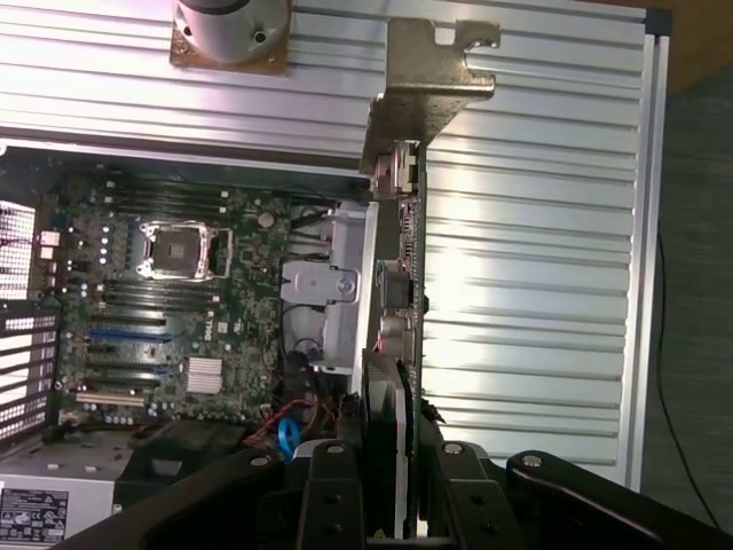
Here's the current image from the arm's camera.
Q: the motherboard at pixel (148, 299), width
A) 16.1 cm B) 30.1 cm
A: B
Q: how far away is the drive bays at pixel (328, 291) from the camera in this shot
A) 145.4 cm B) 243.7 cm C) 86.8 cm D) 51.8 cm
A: D
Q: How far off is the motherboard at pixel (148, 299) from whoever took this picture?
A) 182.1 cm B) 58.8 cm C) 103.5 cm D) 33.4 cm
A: B
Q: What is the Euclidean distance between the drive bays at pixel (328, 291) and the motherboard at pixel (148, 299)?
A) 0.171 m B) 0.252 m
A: B
